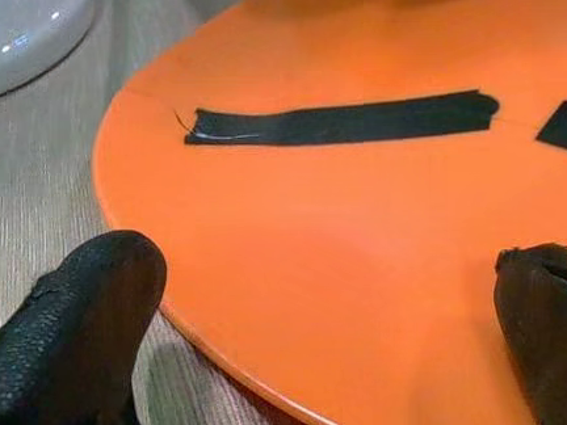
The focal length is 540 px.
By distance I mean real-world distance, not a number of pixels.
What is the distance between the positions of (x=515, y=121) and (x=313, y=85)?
0.06 meters

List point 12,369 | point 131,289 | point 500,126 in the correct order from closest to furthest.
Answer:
point 12,369, point 131,289, point 500,126

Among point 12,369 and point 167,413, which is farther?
point 167,413

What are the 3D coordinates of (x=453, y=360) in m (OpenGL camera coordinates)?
(0.032, -0.027, -0.099)

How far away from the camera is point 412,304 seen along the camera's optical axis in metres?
0.11

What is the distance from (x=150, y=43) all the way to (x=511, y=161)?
15.7cm

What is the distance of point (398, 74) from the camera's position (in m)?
0.17

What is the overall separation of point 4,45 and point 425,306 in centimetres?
20.4

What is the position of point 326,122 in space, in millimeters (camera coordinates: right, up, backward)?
(13, 26, -158)

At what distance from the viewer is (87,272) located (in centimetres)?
7.9

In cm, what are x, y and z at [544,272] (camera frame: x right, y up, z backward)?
(4.1, -0.9, -8.4)

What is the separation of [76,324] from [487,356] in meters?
0.07

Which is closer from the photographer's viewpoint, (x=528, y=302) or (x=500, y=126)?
(x=528, y=302)

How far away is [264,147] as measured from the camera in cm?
15.6

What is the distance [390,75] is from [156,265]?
10.2 cm

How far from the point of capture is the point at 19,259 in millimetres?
168

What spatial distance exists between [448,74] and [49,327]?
0.13m

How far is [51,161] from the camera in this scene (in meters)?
0.20

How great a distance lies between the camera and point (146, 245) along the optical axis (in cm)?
9.6

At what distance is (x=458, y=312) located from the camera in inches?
4.20

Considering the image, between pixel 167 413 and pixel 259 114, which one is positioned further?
pixel 259 114

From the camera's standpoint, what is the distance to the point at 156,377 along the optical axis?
0.12 meters

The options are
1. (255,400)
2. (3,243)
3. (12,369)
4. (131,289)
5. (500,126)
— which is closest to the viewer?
(12,369)
